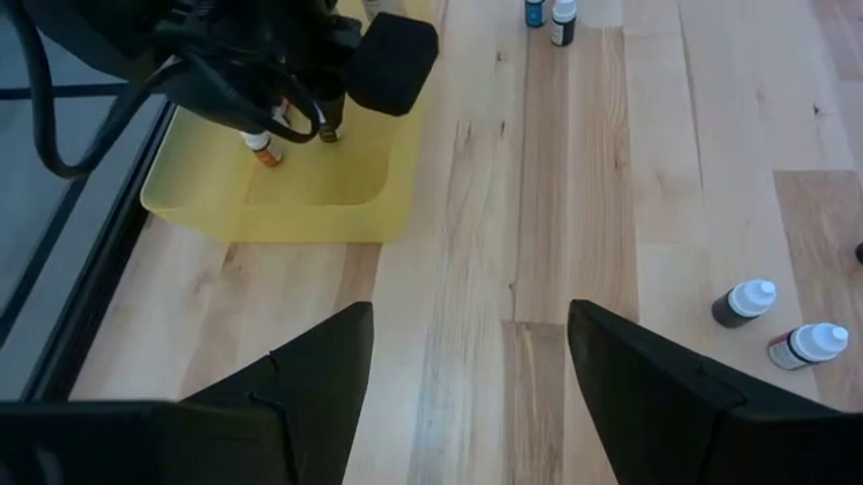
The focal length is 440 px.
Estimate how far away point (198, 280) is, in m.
0.35
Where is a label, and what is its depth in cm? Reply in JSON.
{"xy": [780, 352], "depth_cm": 23.4}
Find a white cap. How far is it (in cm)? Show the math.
Pixel: (753, 294)
Edge pixels: (747, 281), (759, 314)
Size in pixels = √((759 − 747)² + (314 − 281)²) = 35 px
True size ≈ 1.8 cm
Depth = focal length × true size / size in pixels = 440 × 1.8 / 35 = 22.6 cm
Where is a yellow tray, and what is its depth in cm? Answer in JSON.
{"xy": [306, 186], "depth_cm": 36.3}
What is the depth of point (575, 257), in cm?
29.1
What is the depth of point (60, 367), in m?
0.33
